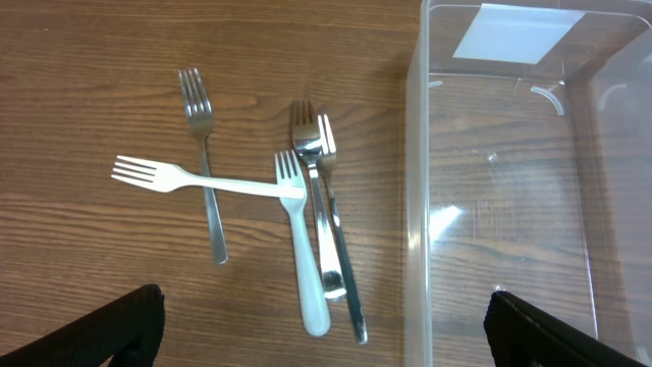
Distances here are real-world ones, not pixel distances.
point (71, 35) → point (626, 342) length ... 60.2 centimeters.
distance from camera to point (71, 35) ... 34.7 centimeters.
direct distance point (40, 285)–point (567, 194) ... 48.2 centimeters.
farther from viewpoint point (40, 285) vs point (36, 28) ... Point (36, 28).
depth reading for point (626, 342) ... 27.5 centimeters.
